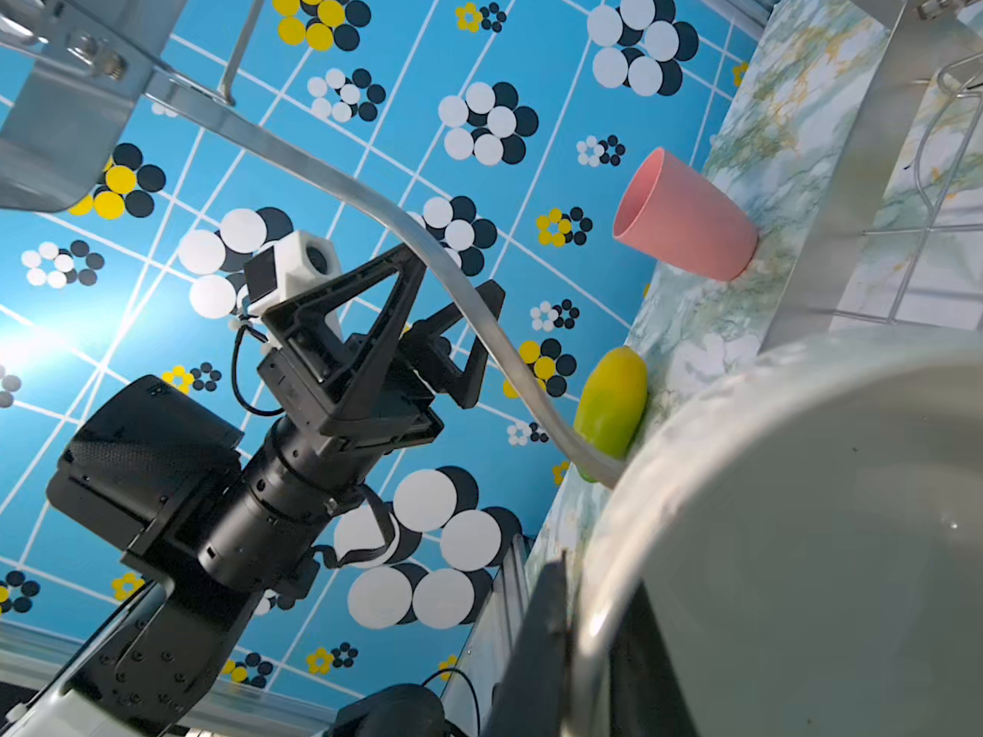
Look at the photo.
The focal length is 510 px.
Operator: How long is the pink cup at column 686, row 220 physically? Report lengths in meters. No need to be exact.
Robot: 0.12 m
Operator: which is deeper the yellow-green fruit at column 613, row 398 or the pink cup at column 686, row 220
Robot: The yellow-green fruit
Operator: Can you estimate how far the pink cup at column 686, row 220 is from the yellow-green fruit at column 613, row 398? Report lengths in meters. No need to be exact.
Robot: 0.17 m
